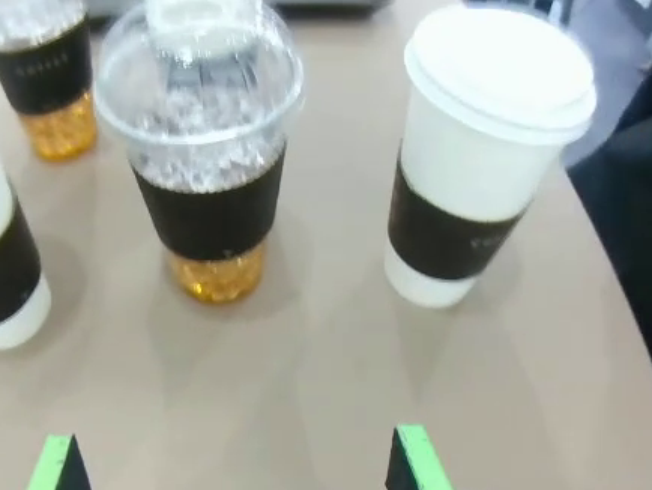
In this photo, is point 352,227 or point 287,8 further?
point 287,8

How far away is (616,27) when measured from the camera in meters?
2.566

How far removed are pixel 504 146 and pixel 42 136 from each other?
31.9 cm

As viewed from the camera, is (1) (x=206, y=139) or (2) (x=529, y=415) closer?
(1) (x=206, y=139)

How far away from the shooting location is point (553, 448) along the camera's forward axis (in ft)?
0.935

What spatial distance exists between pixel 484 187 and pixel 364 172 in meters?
0.171

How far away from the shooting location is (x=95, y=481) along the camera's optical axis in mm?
250

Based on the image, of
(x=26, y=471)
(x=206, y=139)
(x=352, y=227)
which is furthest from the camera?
(x=352, y=227)

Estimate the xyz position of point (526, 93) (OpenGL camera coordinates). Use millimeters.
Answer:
(81, 62, -206)

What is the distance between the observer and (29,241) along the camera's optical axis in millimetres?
272

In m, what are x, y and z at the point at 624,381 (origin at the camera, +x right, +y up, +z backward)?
(0.198, -0.087, -0.316)

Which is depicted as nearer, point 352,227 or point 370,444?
point 370,444

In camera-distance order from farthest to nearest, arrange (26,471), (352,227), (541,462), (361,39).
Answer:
(361,39), (352,227), (541,462), (26,471)

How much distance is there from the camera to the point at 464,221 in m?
0.264

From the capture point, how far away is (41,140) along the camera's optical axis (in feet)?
1.197

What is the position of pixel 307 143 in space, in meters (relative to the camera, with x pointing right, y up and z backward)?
(-0.014, 0.079, -0.419)

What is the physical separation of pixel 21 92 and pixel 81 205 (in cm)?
9.3

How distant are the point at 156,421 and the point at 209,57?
0.626ft

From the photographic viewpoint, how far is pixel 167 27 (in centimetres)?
20.4

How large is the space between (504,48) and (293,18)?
1.191 ft

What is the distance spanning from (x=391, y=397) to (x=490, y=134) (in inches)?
6.28

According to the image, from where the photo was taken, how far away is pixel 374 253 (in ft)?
1.182

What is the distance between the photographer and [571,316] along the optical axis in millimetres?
344
